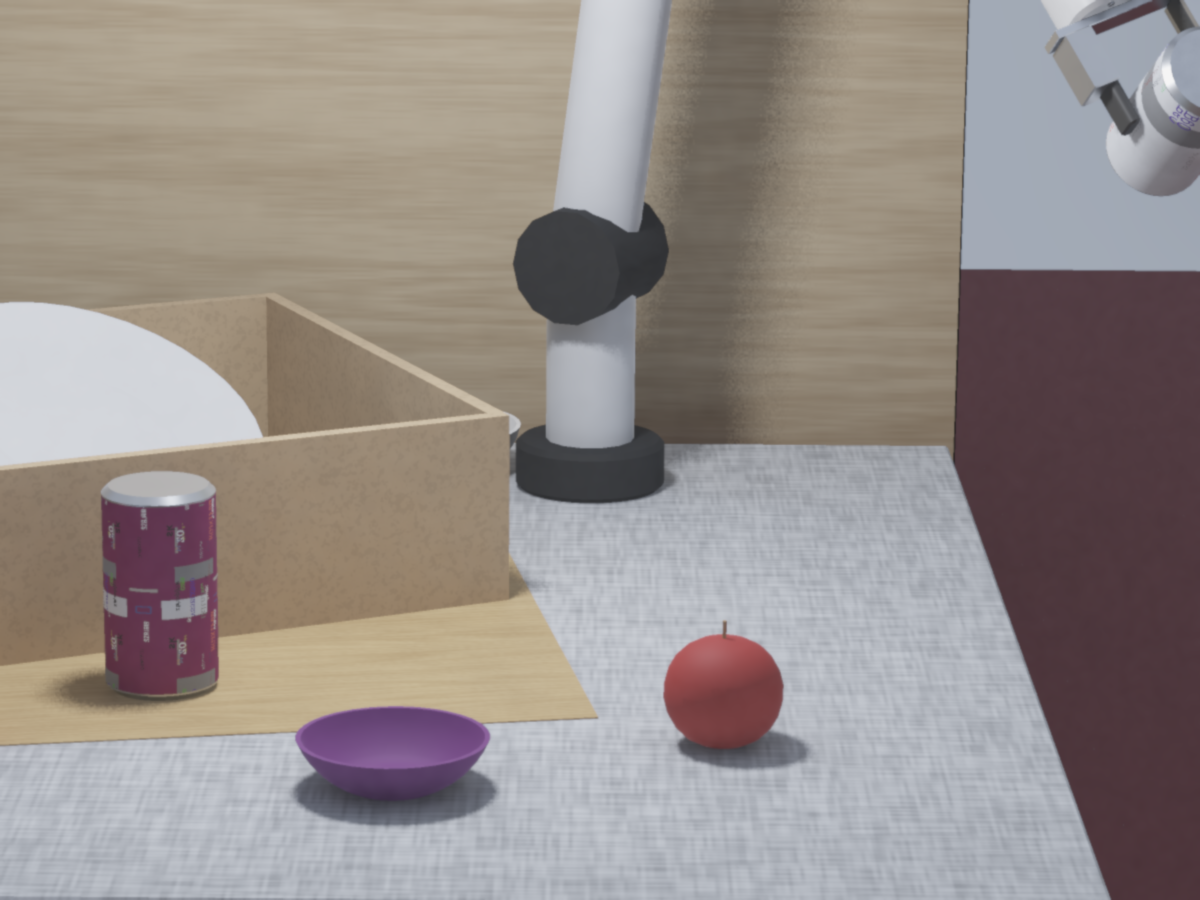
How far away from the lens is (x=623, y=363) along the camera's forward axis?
2672 millimetres

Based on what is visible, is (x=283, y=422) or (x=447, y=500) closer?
(x=447, y=500)

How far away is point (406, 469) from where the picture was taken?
7.819 ft

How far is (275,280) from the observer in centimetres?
286.5

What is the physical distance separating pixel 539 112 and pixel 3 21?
0.396 m

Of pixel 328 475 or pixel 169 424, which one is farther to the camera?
pixel 169 424

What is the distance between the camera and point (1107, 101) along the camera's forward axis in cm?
247.1

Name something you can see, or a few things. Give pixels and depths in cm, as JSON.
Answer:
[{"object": "can", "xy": [160, 585], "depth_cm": 221.1}]

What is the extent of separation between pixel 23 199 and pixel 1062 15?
81.5cm

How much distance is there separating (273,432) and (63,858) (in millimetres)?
804

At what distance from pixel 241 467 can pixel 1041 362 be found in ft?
13.108

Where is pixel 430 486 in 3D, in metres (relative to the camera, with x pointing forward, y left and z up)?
(2.393, 0.105, -0.023)

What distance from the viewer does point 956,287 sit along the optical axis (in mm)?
2867

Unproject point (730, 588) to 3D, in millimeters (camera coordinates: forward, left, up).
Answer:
(2469, -83, -89)

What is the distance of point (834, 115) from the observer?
2.835 meters

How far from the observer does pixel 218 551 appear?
234.0 cm

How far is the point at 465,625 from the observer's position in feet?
7.815

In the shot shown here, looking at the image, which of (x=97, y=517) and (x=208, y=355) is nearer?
(x=97, y=517)
